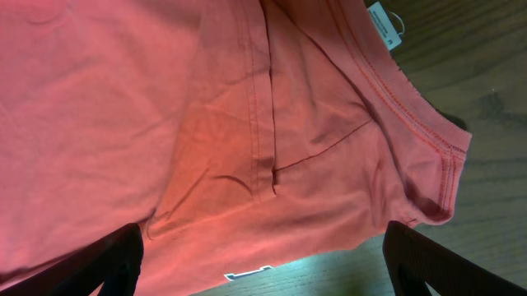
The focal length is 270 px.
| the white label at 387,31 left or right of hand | Right |
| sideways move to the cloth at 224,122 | 3 cm left |
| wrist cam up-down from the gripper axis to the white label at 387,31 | 7 cm up |
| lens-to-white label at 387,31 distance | 18 cm |
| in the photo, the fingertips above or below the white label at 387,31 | Below |
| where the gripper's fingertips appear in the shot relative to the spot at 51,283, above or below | Above |
